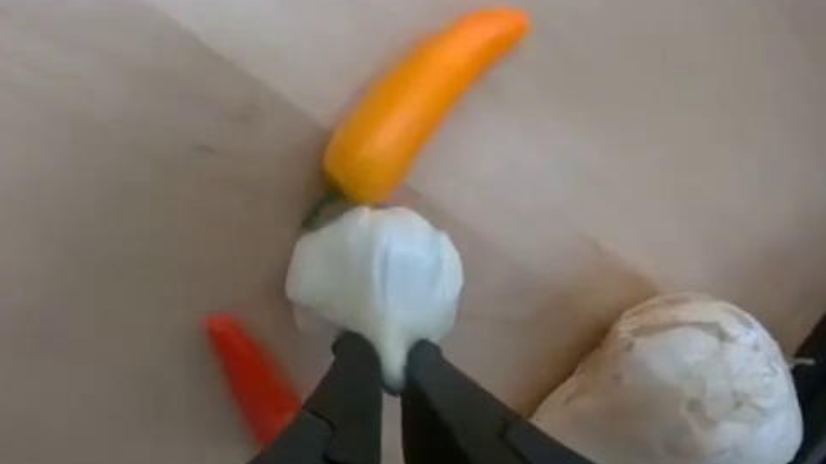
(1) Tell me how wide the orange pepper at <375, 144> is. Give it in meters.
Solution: About 0.014 meters.
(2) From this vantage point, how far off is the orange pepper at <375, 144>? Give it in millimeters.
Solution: 111 millimeters or so.
